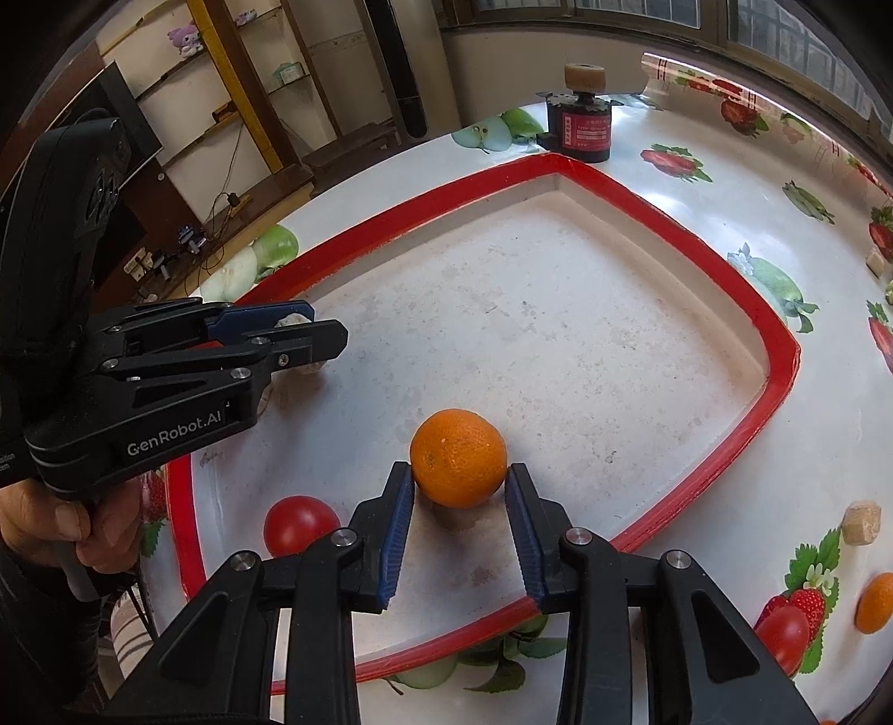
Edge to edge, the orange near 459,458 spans 34 mm.
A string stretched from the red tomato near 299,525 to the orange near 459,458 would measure 64 mm.
